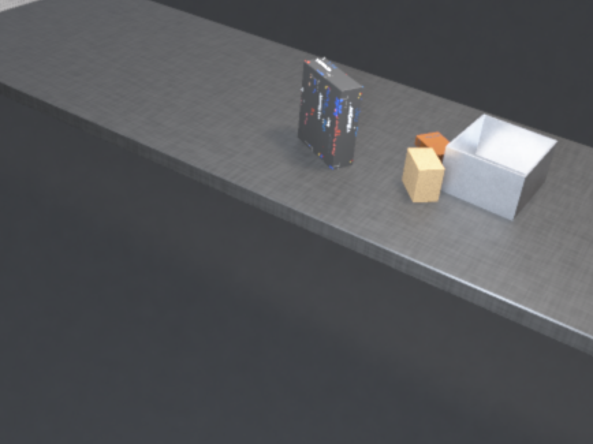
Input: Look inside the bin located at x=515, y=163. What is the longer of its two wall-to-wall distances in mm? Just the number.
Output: 138
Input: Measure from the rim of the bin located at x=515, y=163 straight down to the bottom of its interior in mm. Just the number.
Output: 76
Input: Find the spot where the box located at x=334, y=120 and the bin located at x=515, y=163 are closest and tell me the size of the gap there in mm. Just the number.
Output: 144
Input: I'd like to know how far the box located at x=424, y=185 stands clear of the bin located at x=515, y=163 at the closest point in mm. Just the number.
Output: 11
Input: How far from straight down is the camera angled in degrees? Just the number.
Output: 54
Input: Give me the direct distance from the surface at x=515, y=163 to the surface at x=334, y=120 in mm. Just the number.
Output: 325
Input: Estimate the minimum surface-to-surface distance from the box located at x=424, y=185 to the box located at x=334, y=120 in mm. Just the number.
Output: 86
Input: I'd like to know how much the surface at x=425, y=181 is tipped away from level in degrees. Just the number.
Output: 90
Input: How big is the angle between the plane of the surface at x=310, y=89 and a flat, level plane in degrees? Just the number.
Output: 90
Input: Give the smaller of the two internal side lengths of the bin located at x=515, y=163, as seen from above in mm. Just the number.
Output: 123
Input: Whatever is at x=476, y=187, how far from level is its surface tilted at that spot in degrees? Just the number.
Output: 90
